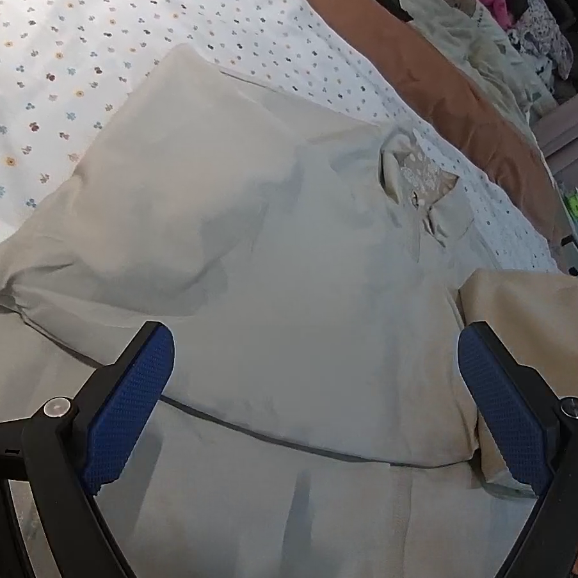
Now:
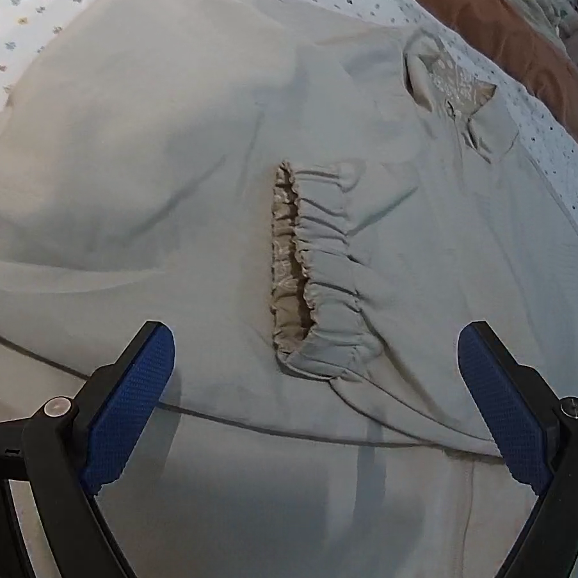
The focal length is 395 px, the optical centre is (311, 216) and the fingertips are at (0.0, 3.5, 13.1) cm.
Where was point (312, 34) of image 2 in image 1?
[307, 133]
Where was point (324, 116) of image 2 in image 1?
[313, 208]
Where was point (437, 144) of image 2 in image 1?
[400, 232]
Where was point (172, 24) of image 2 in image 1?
[201, 119]
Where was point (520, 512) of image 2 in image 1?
[462, 521]
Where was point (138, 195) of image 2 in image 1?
[180, 262]
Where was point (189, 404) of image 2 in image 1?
[211, 412]
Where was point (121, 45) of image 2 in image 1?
[163, 135]
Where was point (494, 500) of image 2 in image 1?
[431, 509]
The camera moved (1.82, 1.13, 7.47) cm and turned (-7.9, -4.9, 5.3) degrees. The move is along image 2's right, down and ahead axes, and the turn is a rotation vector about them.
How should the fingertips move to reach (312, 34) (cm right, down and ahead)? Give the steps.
In image 1: (307, 133)
Lens distortion: too large to triangulate
Estimated depth ~ 30.3 cm
Right of the camera ~ 0.1 cm
Down from the camera ~ -15.1 cm
Offset = (right, down, depth) - fingertips = (0.1, -15.1, 30.3) - (0.0, 3.5, 13.1) = (0.1, -18.6, 17.2) cm
Between the fingers? no
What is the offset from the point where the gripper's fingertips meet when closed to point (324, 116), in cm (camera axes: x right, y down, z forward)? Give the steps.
In image 1: (313, 208)
Lens distortion: small
Corrected for the turn = (313, 208) rotated by (7.9, 4.9, -5.3) degrees = (344, 151)
Shift in y = 151 - 116 = 35 px
Pixels from centre = 151 - 216 = -65 px
Depth = (focal length * move down - pixels from centre * move ahead) / shift = (395 * 1.13 - (-65) * 7.47) / 35 = (446.35 - (-485.55)) / 35 = 931.9 / 35 = 26.6 cm
Right of the camera ~ 0.9 cm
Down from the camera ~ -6.9 cm
Offset = (right, down, depth) - fingertips = (0.9, -6.9, 26.6) - (0.0, 3.5, 13.1) = (0.9, -10.4, 13.5) cm
Between the fingers? no
